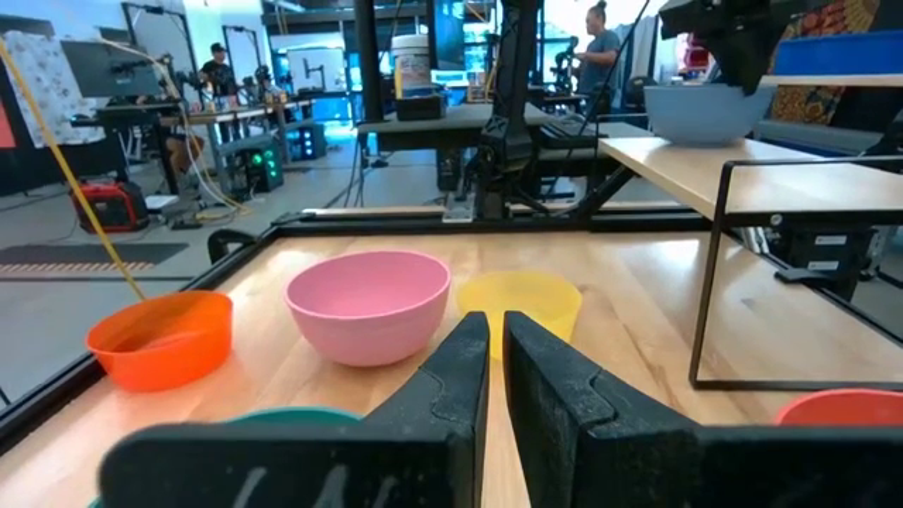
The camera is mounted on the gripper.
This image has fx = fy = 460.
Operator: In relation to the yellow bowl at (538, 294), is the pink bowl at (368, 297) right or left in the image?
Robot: left
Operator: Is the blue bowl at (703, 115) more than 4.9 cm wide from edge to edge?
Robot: yes
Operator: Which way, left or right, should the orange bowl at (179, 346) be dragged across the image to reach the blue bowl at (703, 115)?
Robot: right
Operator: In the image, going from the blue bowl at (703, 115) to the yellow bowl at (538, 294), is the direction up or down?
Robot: down
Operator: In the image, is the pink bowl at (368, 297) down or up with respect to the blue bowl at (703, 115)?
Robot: down
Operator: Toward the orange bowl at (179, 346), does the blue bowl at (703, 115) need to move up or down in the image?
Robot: down
